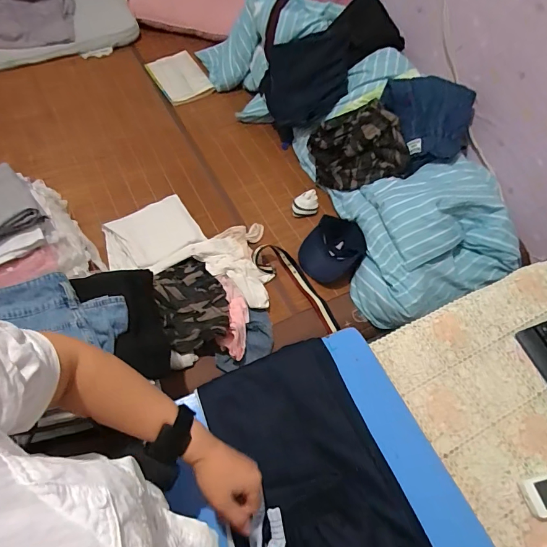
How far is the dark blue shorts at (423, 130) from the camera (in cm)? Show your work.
Edge pixels: (406, 78), (406, 176)
Physical span: about 29.1 cm
Apparent span = 176 - 78 = 98 px
Focal length: about 380 px
Distance from the camera = focal length * physical span / apparent span = 380 * 29.1 / 98 = 112.8 cm
